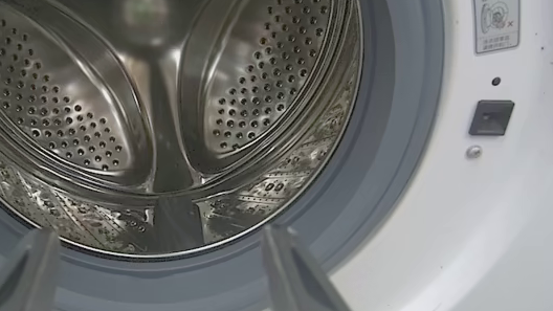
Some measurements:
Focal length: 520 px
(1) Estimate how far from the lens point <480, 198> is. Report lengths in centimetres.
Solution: I'd say 37.1 centimetres.
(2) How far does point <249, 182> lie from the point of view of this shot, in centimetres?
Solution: Its depth is about 74.2 centimetres.
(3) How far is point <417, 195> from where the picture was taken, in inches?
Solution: Maybe 14.3 inches.
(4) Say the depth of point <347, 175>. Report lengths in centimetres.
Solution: Roughly 37.2 centimetres.
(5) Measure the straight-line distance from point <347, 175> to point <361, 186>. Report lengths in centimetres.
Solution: Somewhere around 2.2 centimetres.
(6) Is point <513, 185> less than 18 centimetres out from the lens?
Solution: no
